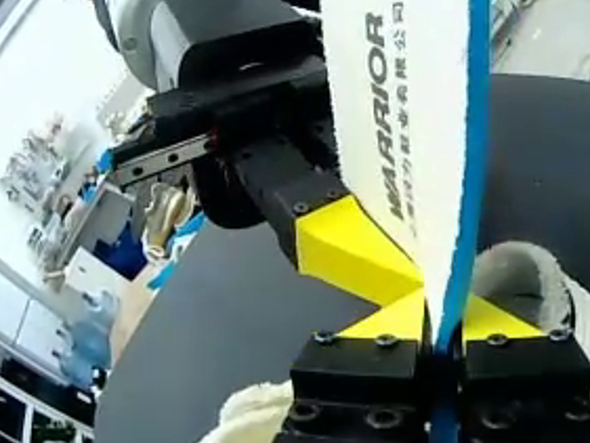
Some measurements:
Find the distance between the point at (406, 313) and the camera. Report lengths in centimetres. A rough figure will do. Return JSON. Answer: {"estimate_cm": 10}
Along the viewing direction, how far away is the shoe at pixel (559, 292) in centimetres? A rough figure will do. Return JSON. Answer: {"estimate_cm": 13}
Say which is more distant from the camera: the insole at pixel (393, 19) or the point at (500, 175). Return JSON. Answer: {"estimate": "point at (500, 175)"}
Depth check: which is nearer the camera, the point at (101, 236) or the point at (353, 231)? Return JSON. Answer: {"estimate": "point at (353, 231)"}
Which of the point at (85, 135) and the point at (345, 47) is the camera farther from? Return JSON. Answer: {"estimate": "point at (85, 135)"}
